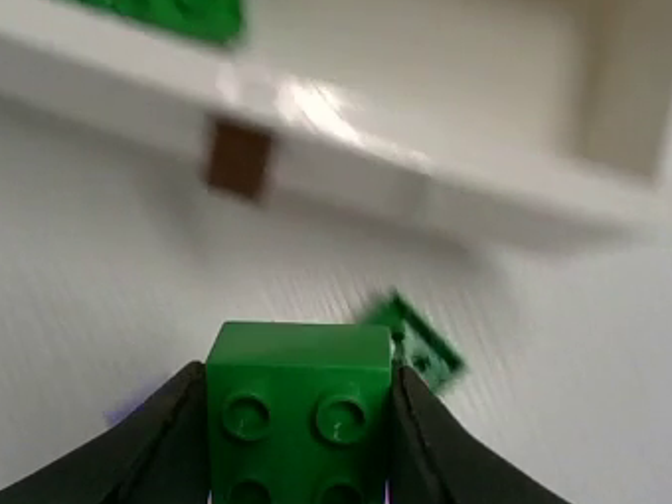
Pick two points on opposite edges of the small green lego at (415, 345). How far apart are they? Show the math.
True size ≈ 4.6 cm
Edges: (374, 305), (450, 380)
Size in the image = sqrt((450 - 374)^2 + (380 - 305)^2) = 107 px
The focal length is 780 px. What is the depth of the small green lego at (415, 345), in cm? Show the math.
Depth = focal length * true size / size in the image = 780 * 4.6 / 107 = 33.5 cm
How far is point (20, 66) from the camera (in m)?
0.232
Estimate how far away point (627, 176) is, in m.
0.228
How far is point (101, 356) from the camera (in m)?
0.338
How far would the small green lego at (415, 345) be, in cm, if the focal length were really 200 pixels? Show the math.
Depth = focal length * true size / size in the image = 200 * 4.6 / 107 = 8.6 cm
